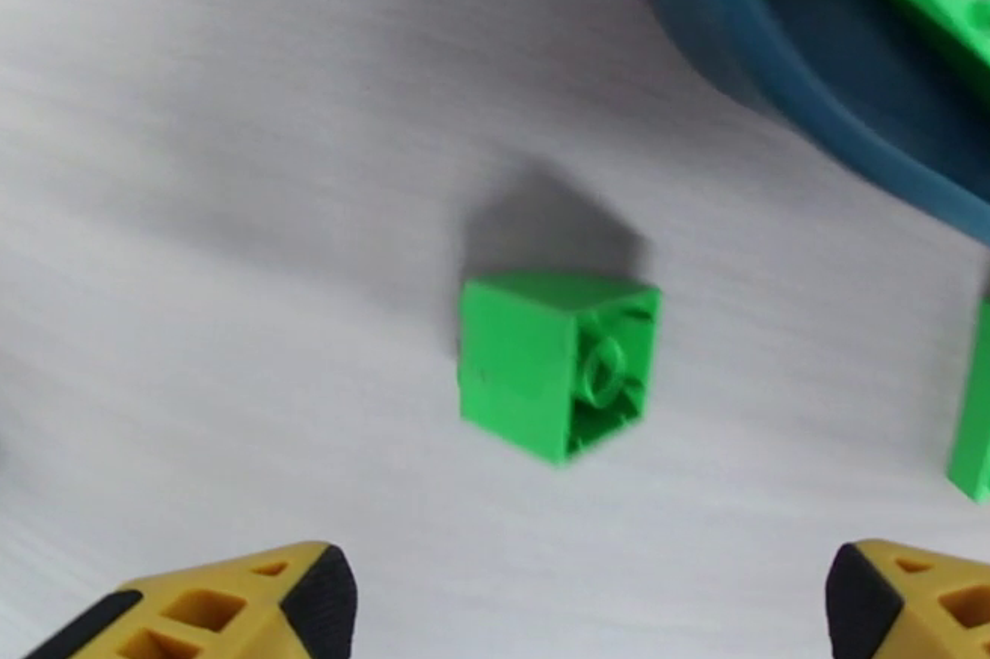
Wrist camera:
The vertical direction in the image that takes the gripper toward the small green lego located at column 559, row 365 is up.
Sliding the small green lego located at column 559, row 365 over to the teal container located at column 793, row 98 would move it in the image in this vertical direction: up.
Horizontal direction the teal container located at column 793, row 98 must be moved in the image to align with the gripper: left.
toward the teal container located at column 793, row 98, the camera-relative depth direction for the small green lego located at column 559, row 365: closer
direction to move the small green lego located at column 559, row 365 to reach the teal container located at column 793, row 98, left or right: right
